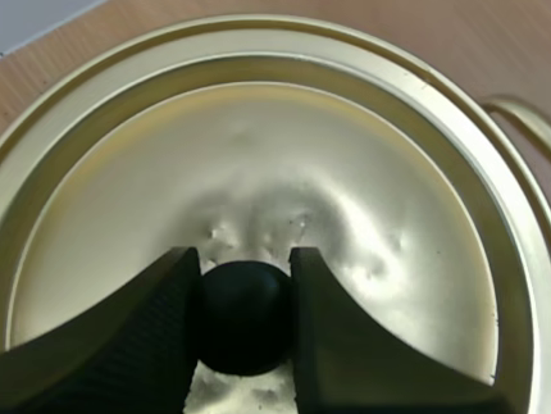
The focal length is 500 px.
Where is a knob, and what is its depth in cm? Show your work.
Position in the image: (245, 318)
Endpoints: (243, 260), (243, 374)
Span in the image = 374 - 260 = 114 px
True span ≈ 2.5 cm
Depth = focal length · true span / span in the image = 500 · 2.5 / 114 = 11.0 cm
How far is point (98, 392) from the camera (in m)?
0.07
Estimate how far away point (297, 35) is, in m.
0.15
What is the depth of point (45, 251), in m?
0.15
